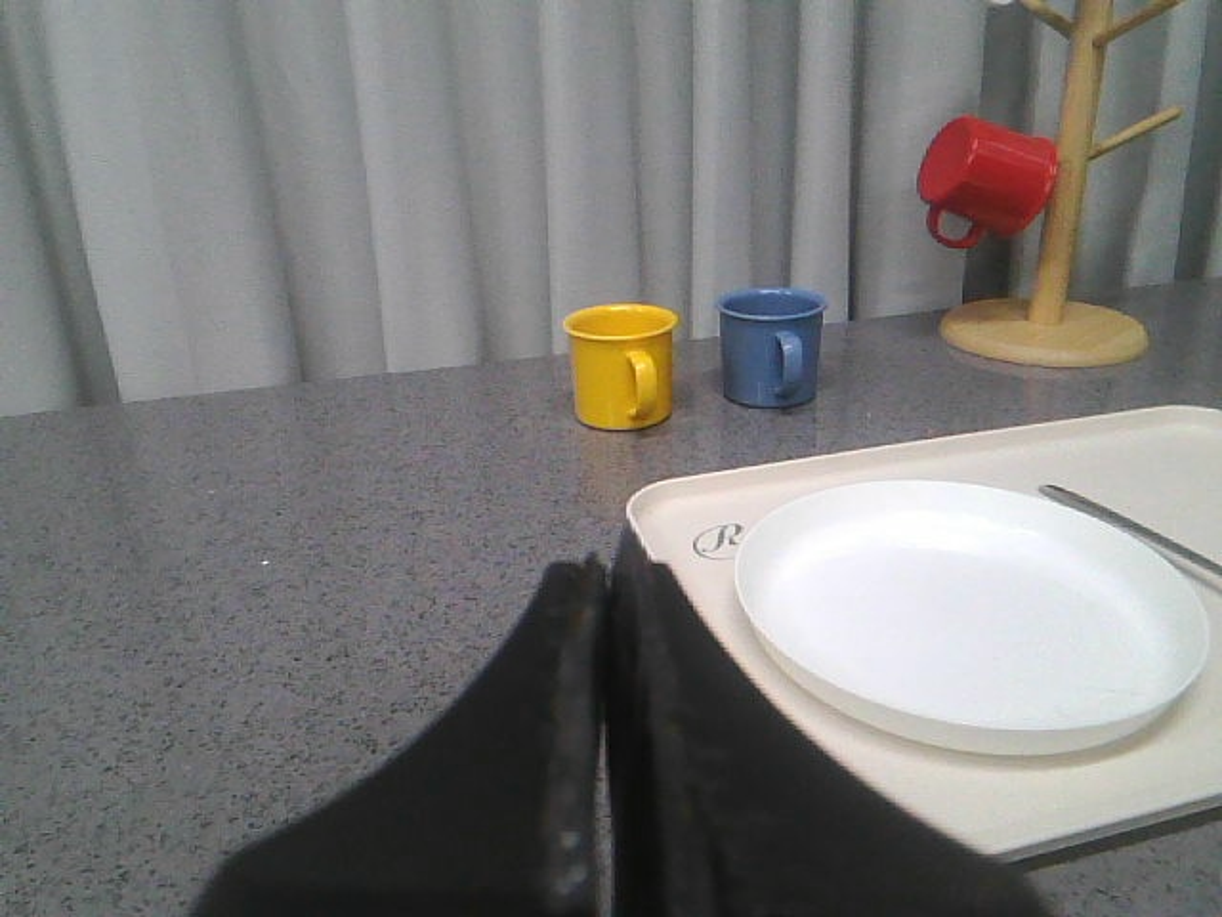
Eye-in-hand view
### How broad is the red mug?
The red mug: about 9.6 cm.

